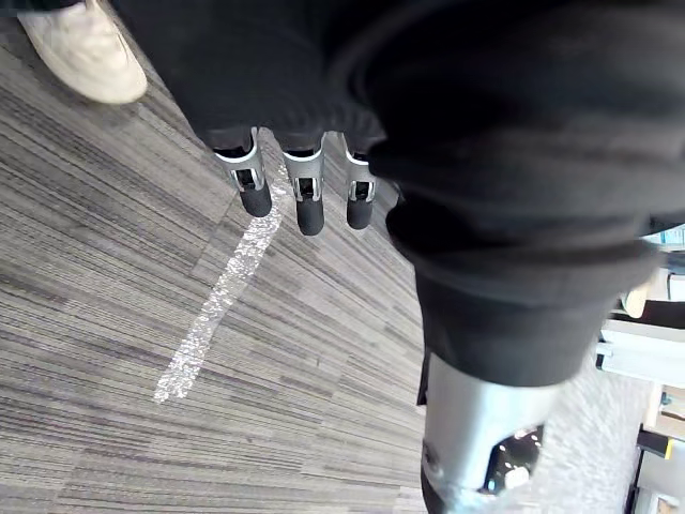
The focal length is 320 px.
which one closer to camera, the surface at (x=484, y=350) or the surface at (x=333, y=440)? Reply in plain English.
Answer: The surface at (x=484, y=350) is nearer the lens.
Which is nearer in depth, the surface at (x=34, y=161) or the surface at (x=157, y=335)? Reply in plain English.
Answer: The surface at (x=34, y=161) is nearer.
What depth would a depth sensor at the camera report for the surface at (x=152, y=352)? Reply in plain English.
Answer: It's about 534 mm away.
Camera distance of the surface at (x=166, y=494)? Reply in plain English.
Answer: Approximately 569 mm.
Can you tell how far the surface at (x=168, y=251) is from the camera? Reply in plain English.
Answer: Depth: 534 mm.
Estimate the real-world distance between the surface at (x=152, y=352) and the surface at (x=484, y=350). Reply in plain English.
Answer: Approximately 597 mm.
